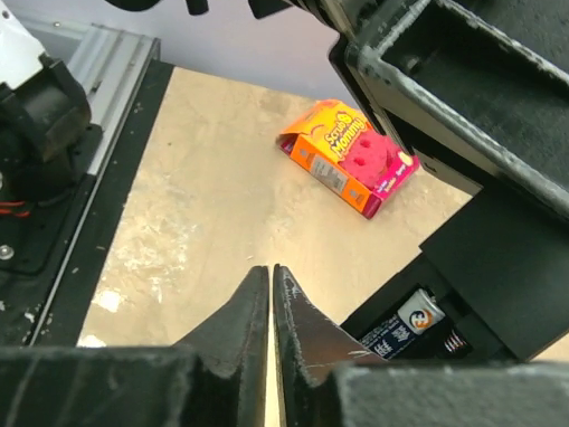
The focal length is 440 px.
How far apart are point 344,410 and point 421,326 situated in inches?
3.39

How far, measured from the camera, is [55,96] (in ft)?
1.17

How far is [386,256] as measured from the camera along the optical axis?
20.29 inches

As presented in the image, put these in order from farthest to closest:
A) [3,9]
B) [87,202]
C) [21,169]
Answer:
[87,202], [21,169], [3,9]

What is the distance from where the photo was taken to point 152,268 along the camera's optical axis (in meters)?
0.44

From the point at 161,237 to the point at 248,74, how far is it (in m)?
0.31

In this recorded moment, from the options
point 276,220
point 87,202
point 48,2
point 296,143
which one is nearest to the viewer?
point 87,202

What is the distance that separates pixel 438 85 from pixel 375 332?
0.07 metres

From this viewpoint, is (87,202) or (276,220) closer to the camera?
(87,202)

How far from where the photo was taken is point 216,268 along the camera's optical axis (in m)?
0.46

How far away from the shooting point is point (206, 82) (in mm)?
621

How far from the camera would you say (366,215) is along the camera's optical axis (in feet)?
1.76

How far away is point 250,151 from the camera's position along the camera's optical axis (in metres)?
0.56

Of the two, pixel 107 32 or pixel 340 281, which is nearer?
pixel 340 281

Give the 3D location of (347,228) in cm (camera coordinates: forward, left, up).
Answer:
(52.6, -7.4, -1.8)

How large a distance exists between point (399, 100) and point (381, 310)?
54 millimetres

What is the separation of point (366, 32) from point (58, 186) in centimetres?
40.7

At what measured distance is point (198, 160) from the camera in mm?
534

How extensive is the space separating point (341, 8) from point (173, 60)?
0.60 metres

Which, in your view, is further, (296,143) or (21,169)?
(296,143)

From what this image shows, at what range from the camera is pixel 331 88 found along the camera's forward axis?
0.67 metres

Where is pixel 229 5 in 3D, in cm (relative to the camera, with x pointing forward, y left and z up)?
(58.2, 7.2, 27.5)

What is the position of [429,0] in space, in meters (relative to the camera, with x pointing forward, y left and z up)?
(0.108, -0.035, 0.052)
